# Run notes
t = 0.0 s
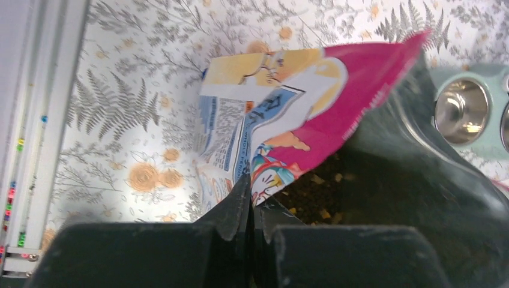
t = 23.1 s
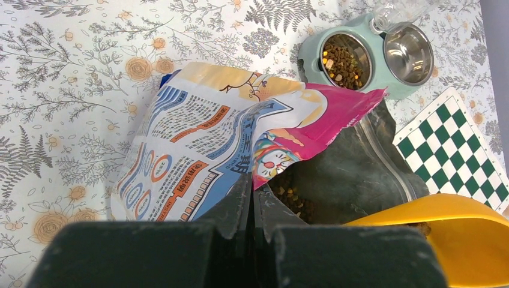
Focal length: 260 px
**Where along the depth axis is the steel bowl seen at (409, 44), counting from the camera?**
approximately 21.5 inches

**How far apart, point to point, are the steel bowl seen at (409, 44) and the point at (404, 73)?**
approximately 2.3 inches

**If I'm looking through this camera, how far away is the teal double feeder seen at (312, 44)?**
approximately 18.8 inches

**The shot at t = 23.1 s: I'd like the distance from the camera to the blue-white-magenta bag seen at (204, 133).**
approximately 7.8 inches

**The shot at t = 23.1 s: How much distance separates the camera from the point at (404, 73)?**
approximately 21.9 inches

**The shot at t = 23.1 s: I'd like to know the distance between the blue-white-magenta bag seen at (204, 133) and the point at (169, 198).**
approximately 2.2 inches

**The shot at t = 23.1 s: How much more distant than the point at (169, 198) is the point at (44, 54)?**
approximately 7.9 inches

